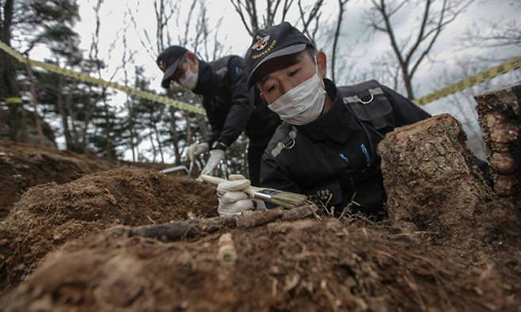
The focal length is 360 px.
depth diff the white face mask at [301, 102] - the point at [416, 181]: 24 cm
3D dist the black baseball cap at [274, 46] to the white face mask at [301, 102]: 16 cm
depth of the point at [370, 165]: 87 cm
